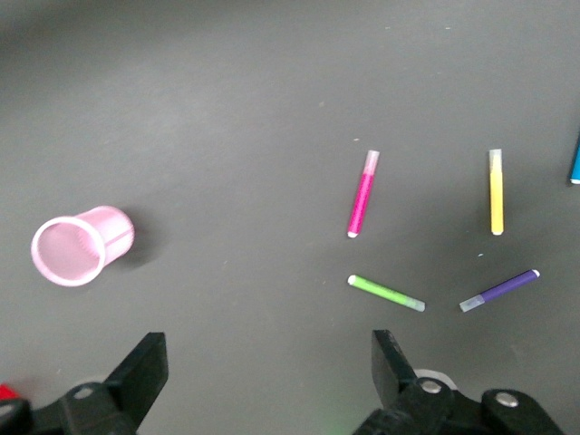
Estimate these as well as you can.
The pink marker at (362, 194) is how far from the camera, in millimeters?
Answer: 525
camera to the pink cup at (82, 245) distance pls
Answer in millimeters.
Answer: 530
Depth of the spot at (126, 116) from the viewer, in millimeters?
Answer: 502
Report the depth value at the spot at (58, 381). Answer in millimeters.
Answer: 593
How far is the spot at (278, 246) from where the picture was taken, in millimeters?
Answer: 549
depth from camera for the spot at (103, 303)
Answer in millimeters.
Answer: 564
